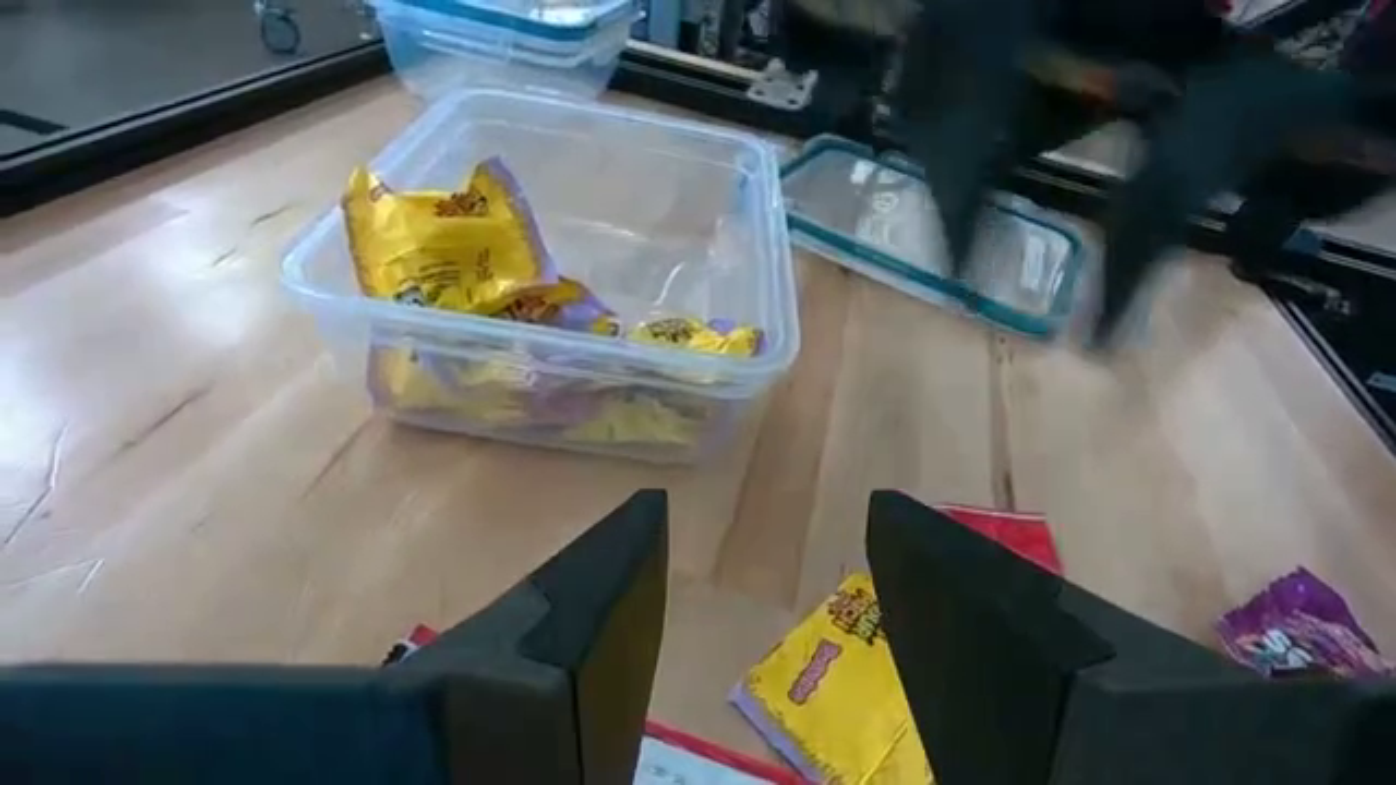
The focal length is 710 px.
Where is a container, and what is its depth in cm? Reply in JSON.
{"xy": [539, 44], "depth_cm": 51.4}
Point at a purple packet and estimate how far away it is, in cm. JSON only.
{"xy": [1292, 633], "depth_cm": 26.7}
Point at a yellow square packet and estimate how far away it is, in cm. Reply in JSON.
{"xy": [821, 698], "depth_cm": 22.7}
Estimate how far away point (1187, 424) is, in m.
0.394
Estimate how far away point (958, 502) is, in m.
0.311
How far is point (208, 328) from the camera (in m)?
0.310
